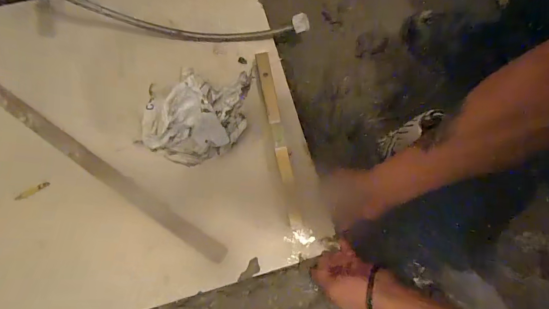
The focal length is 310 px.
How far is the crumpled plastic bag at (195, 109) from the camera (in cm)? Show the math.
Opposite edges: (141, 122), (247, 122)
True size: about 16.6 cm
Size in the image = 247 - 141 = 106 px
Distance from the camera = focal length * true size / size in the image = 310 * 16.6 / 106 = 48.5 cm
